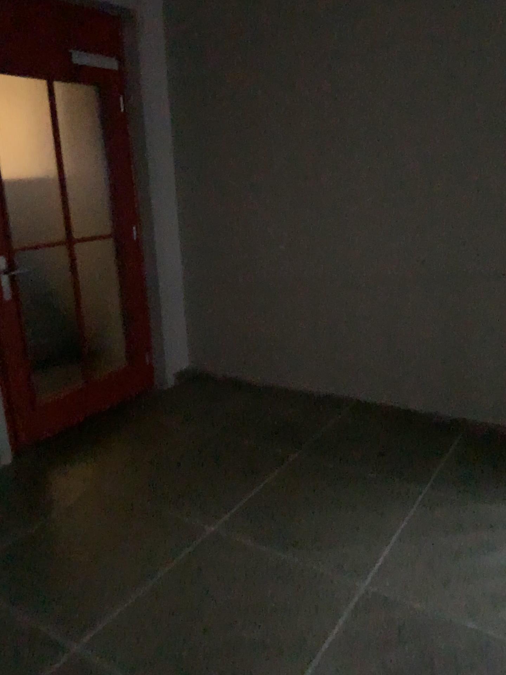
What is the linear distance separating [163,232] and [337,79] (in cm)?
154

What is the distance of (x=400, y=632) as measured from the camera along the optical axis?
179 cm

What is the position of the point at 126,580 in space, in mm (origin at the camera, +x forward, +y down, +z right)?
(2074, 920, -462)

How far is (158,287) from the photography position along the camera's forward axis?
3.96 m

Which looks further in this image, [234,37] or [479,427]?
[234,37]

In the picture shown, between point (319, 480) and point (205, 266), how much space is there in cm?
179

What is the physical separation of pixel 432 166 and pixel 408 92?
39 cm

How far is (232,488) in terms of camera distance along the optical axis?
2676mm

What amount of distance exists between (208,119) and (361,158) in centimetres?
109

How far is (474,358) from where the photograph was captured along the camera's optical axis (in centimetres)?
305

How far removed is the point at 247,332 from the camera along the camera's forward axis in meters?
3.84

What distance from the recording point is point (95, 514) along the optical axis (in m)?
2.50

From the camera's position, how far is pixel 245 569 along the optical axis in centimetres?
211

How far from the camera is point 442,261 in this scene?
3.01 meters

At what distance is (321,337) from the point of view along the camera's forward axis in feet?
11.6

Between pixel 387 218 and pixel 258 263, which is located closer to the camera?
pixel 387 218

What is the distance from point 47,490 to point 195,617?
3.81ft

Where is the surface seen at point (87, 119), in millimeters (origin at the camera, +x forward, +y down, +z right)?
(3615, -1357, -1059)

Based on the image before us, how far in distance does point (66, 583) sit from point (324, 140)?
101 inches

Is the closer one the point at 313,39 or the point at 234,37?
the point at 313,39

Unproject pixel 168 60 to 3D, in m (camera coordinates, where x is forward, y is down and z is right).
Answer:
(3.64, -1.74, -0.54)

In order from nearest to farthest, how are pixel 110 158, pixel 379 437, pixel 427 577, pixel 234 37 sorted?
1. pixel 427 577
2. pixel 379 437
3. pixel 234 37
4. pixel 110 158

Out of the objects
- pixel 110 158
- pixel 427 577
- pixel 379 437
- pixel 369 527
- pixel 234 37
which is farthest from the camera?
pixel 110 158
